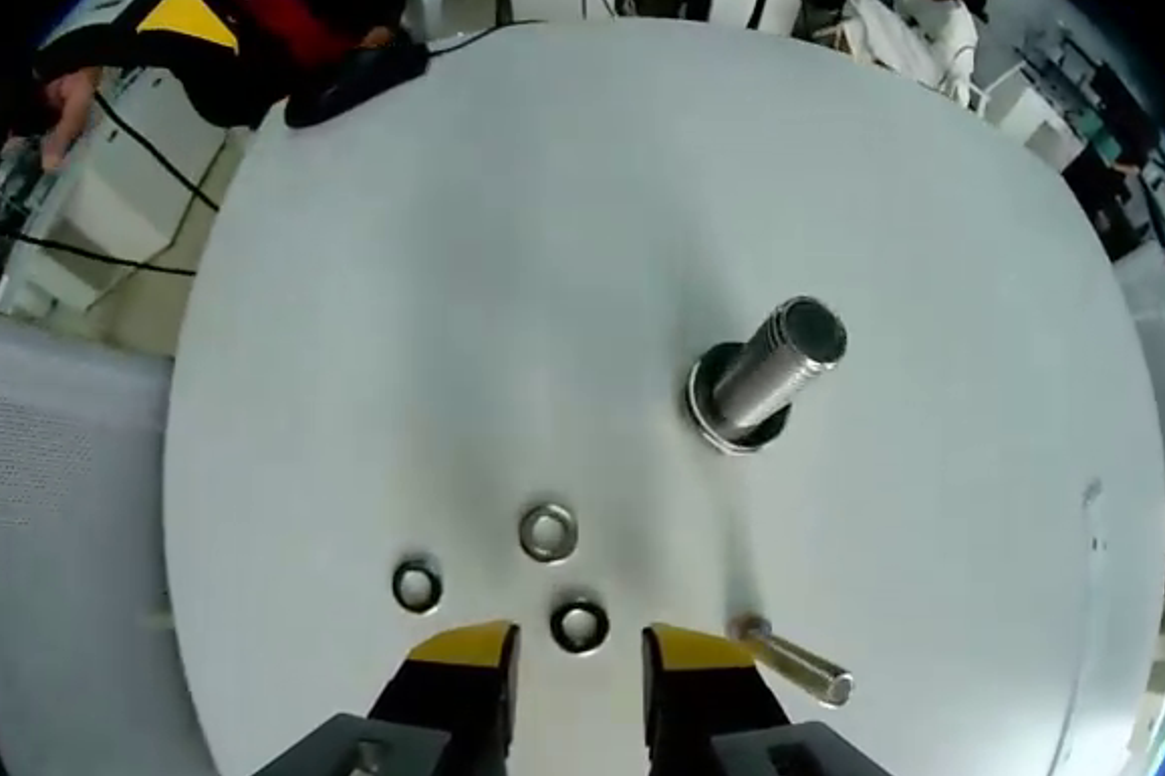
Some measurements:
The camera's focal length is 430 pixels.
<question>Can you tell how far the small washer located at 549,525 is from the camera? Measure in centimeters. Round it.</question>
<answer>around 14 cm</answer>
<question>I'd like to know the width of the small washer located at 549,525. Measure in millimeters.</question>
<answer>around 19 mm</answer>
